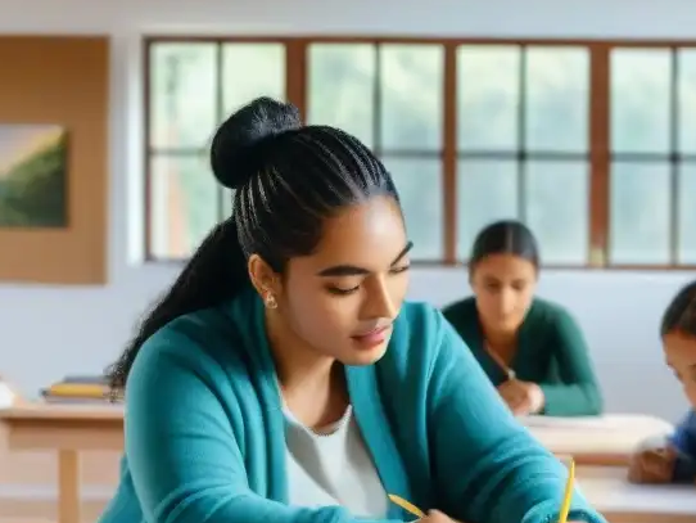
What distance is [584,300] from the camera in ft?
18.1

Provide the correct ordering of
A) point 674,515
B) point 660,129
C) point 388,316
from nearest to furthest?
point 388,316, point 674,515, point 660,129

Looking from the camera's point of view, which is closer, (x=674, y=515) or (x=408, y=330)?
(x=408, y=330)

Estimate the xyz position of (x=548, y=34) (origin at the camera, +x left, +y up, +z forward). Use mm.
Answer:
(-878, 992, 5578)

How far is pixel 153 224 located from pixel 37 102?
73 centimetres

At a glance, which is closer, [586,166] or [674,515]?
[674,515]

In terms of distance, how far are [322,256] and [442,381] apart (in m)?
0.26

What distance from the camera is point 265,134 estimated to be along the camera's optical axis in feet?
5.06

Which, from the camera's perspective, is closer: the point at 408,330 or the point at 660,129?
the point at 408,330

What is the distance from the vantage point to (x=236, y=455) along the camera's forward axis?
54.4 inches

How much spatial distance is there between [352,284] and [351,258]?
3 centimetres

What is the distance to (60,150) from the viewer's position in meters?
5.70

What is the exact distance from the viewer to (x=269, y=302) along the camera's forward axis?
58.3 inches

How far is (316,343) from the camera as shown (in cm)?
143

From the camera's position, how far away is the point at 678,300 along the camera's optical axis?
2310 mm

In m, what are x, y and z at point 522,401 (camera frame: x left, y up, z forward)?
(-0.47, -0.38, 3.44)

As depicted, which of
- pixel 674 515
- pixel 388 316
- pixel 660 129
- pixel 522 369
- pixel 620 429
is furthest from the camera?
pixel 660 129

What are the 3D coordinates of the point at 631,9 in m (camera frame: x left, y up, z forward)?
(-1.23, 1.09, 5.52)

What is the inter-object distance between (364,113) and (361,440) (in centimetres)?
429

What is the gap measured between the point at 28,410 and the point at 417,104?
113 inches

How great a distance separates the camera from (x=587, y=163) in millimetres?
5658

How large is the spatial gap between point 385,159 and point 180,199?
96 centimetres

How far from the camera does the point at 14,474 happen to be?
567 centimetres
